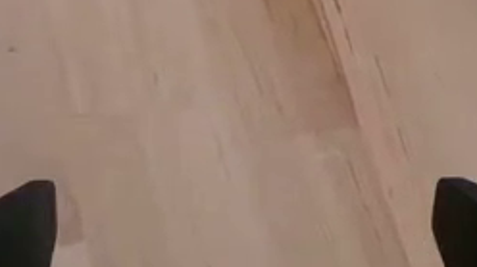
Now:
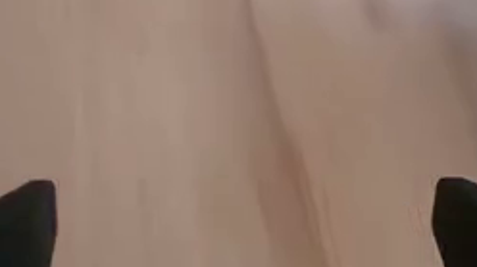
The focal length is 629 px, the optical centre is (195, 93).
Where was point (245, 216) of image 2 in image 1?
[246, 17]
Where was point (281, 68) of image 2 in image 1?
out of view
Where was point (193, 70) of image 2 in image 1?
out of view
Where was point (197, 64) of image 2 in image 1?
out of view
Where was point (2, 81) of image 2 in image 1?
out of view
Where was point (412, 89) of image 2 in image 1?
out of view
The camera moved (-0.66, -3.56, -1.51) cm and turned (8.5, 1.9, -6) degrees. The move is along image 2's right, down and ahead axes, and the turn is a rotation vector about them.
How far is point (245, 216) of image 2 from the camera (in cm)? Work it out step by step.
In image 1: (246, 17)
Lens distortion: small
Without the rotation = (246, 17) rotated by (-8.5, -1.9, 6) degrees = (228, 115)
Disparity in y = 115 − 216 = -101 px
Pixels from centre = 115 − 93 = 22 px
Depth = (focal length × move down − pixels from centre × move ahead) ÷ disparity = (629 × (-3.56) − 22 × (-1.51)) ÷ (-101) = (-2239.24 − (-33.22)) ÷ (-101) = -2206.02 ÷ (-101) = 21.8 cm
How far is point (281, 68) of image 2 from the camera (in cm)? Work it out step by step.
In image 1: out of view, so can't triangulate
Estimated depth ≈ 26.3 cm
